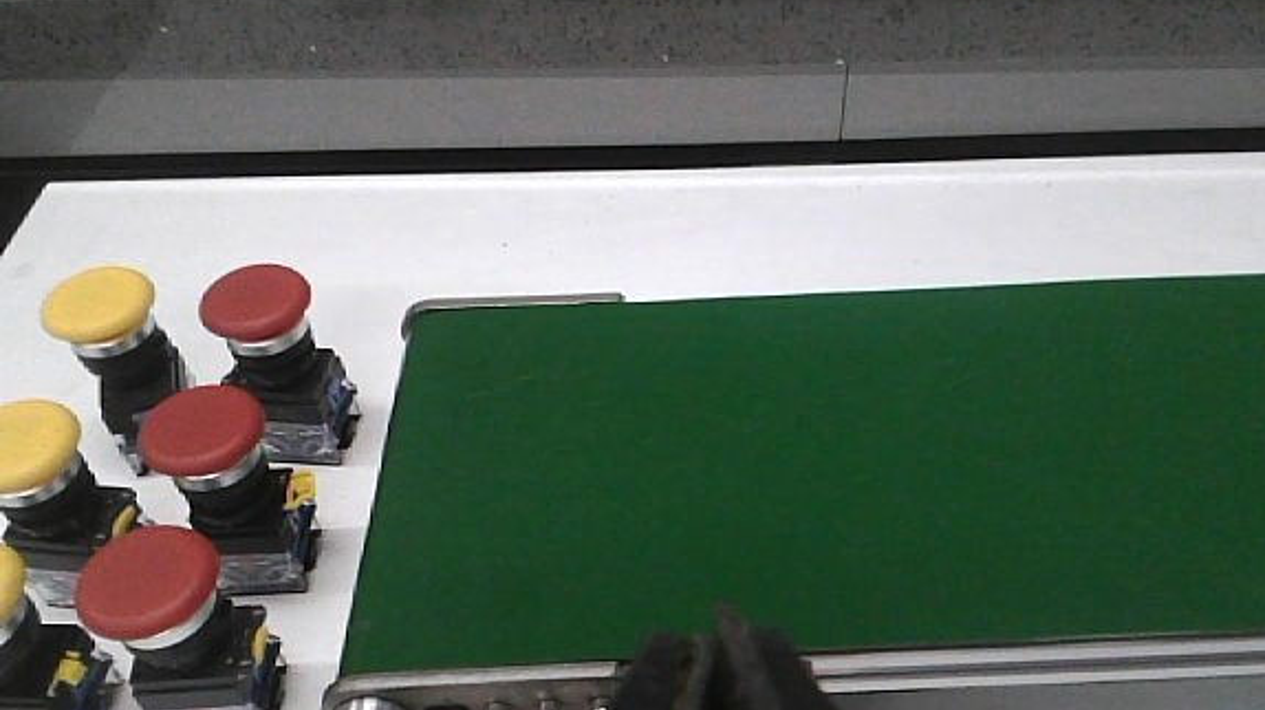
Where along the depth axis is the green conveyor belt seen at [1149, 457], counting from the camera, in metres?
About 0.338 metres.
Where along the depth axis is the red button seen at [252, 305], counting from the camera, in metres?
About 0.384 metres.
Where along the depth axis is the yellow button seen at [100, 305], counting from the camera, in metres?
About 0.384 metres.
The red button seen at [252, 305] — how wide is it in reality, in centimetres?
About 3.7 centimetres.
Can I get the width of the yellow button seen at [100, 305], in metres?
About 0.037 metres.
